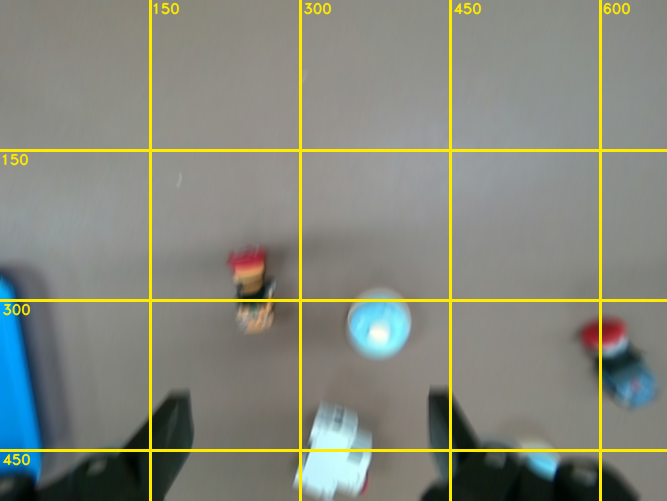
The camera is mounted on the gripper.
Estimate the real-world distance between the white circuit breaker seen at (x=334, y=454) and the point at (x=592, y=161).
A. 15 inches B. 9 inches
A
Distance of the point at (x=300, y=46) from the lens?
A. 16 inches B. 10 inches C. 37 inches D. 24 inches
A
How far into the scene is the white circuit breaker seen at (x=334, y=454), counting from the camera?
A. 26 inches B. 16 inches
B
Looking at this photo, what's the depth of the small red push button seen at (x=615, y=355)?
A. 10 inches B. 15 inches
B
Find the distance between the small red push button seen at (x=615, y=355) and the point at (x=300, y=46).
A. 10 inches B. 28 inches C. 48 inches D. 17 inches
D
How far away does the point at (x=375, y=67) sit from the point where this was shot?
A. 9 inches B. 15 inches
B
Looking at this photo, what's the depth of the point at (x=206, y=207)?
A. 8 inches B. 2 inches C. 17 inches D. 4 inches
C
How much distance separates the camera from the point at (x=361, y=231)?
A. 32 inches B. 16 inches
B
